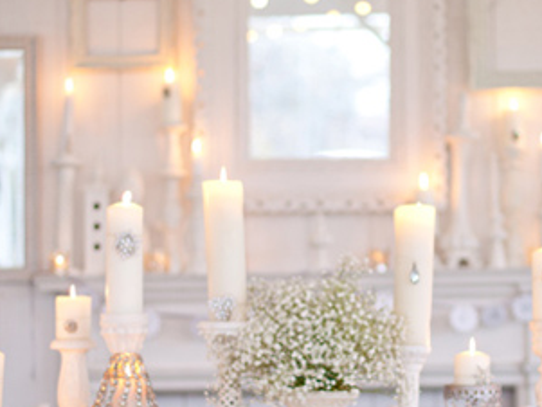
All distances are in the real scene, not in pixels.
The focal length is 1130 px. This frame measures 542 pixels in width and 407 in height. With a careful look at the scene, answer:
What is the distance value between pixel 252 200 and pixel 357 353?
1.79 m

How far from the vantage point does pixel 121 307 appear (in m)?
2.18

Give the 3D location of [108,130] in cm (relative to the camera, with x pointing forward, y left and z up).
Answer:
(385, 54, 24)

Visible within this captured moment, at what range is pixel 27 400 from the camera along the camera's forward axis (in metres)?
3.78

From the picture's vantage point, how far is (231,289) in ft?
7.02

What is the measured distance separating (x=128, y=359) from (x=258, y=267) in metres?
1.69

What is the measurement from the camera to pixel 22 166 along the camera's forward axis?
3.84 m

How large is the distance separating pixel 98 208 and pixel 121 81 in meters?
0.45

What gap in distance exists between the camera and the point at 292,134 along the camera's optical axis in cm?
378

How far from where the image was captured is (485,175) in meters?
3.79

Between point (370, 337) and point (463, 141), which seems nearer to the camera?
point (370, 337)

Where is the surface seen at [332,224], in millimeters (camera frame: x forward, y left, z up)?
(3775, -205, -69)

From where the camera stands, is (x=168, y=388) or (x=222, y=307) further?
(x=168, y=388)

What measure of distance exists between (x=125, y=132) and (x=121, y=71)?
0.67 ft

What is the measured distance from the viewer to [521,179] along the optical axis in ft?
12.3

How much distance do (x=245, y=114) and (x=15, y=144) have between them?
2.57ft

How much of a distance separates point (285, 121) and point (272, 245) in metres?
0.42

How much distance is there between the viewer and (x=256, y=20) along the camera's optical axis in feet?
12.5

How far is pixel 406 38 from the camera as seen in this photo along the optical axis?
3771 millimetres

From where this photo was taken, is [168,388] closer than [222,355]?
No

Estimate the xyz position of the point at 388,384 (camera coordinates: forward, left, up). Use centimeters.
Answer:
(207, -22, -34)
